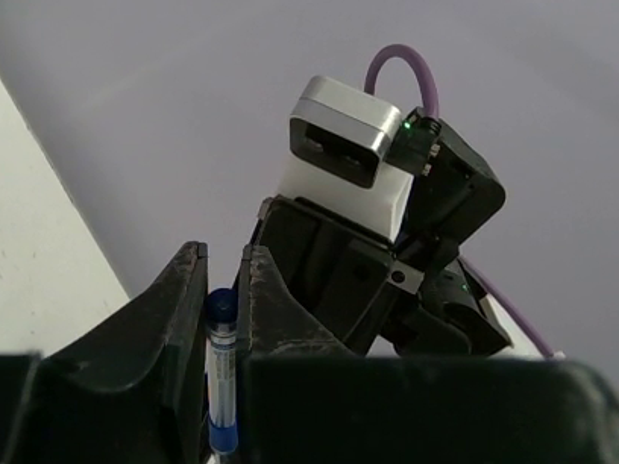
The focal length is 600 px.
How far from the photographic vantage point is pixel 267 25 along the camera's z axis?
0.720 metres

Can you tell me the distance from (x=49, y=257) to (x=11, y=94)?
0.273 metres

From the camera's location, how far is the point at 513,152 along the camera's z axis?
0.738 m

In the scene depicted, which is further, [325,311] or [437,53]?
[437,53]

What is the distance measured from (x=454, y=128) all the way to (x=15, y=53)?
0.583 meters

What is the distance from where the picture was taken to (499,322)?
420mm

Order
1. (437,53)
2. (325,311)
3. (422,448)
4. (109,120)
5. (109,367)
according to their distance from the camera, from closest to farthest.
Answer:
(422,448)
(109,367)
(325,311)
(437,53)
(109,120)

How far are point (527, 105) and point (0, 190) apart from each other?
0.610m

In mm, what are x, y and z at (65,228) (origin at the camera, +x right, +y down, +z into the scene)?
(-298, -4, 705)

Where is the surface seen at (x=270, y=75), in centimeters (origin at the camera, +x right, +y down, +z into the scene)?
(-4.9, -19.8, 73.9)

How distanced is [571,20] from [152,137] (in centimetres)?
52.6

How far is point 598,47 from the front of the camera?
69.5cm

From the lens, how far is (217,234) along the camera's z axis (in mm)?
808

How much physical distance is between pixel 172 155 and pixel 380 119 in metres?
0.581

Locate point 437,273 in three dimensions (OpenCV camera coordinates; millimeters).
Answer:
(75, 24, 367)

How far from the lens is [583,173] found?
73.9 cm

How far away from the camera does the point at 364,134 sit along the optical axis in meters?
0.240

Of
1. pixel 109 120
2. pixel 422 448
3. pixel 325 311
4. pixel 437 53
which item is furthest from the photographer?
pixel 109 120

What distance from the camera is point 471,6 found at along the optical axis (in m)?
0.693

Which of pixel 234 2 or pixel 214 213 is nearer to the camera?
pixel 234 2

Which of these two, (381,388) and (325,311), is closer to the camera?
(381,388)

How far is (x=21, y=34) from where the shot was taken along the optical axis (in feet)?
2.448

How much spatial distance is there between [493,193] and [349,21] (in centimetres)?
44.0
